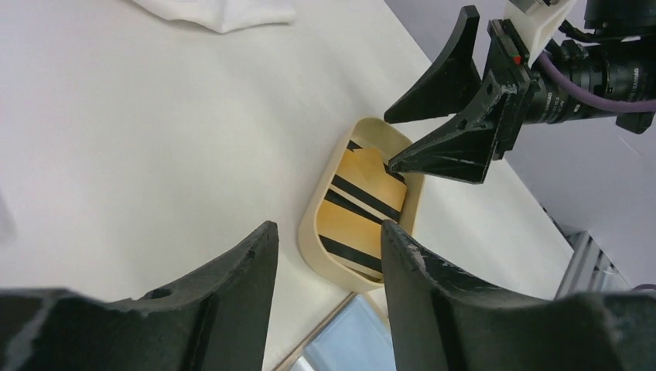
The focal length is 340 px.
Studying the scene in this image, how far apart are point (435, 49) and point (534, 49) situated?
495 mm

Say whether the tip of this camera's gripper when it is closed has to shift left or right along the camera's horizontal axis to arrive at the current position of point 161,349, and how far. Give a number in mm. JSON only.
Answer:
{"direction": "left", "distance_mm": 26}

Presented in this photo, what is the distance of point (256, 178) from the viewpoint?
32.0 centimetres

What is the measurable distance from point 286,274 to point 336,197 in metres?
0.088

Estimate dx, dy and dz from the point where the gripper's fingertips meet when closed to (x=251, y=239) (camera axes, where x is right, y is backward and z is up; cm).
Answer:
(-2.7, 3.2, 0.0)

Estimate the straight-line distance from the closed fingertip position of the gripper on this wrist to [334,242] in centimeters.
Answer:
16.3

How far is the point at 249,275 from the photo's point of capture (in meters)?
0.104

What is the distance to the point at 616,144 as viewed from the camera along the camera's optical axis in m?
0.537

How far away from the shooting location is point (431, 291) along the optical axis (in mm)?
82

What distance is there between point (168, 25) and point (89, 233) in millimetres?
231

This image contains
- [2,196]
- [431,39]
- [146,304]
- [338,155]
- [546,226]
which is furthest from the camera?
[431,39]

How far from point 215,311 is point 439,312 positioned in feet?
0.167

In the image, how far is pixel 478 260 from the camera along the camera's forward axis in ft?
1.400

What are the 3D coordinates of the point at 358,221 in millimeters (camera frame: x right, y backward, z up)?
(25, -331, -34)

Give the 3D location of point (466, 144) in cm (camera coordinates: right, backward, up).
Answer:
(10.6, -26.6, 3.4)

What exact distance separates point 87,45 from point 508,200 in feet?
1.862

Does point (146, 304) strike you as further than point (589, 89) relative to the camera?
No

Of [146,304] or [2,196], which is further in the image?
[2,196]

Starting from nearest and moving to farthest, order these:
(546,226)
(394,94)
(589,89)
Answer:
(589,89) → (394,94) → (546,226)

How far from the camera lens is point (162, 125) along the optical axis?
0.971 feet

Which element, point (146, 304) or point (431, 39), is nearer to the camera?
point (146, 304)

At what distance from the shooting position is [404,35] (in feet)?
1.982

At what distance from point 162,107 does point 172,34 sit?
0.318 feet

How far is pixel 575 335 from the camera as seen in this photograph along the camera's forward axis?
3.9 cm

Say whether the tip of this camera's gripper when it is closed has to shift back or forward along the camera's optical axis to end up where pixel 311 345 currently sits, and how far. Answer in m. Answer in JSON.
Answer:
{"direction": "forward", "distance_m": 0.121}

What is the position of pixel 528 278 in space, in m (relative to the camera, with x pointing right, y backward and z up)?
(0.273, -0.464, -0.129)

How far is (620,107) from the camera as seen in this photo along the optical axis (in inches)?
9.44
